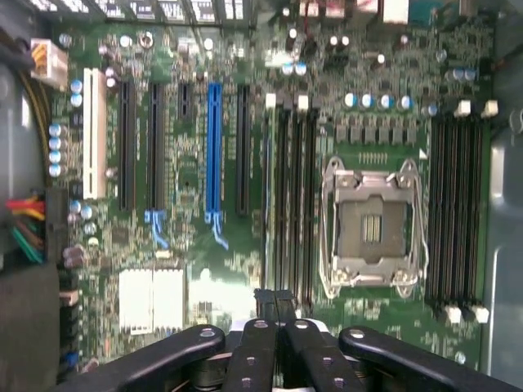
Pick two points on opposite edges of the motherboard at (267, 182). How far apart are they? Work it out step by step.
Physical size ~ 32.0 cm
Endpoints: (53, 180), (488, 186)
Size in the image = sqrt((488 - 53)**2 + (186 - 180)**2) = 435 px
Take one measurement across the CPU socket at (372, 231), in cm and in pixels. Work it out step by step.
Physical size ~ 8.4 cm
Endpoints: (372, 171), (372, 286)
Size in the image = 286 - 171 = 115 px
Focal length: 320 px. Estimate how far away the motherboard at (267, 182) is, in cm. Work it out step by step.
Depth = focal length * physical size / size in the image = 320 * 32.0 / 435 = 23.5 cm
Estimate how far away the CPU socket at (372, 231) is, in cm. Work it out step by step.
Depth = focal length * physical size / size in the image = 320 * 8.4 / 115 = 23.4 cm
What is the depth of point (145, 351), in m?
0.089
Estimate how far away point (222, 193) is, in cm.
23.2
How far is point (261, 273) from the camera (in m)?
0.236
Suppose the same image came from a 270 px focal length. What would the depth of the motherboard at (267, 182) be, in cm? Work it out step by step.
Depth = focal length * physical size / size in the image = 270 * 32.0 / 435 = 19.9 cm
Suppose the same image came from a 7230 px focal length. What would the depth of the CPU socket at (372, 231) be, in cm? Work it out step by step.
Depth = focal length * physical size / size in the image = 7230 * 8.4 / 115 = 528.1 cm
